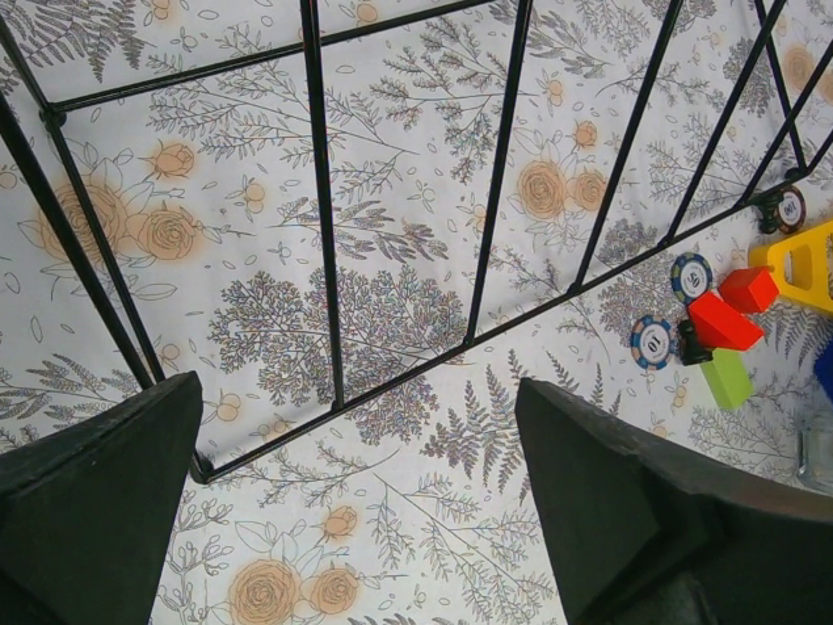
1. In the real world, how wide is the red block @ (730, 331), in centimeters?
Roughly 3.3cm
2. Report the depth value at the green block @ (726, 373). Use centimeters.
Roughly 41.8cm
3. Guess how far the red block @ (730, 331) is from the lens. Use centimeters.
Roughly 40.4cm
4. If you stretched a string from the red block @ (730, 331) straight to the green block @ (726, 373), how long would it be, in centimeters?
Roughly 3.5cm
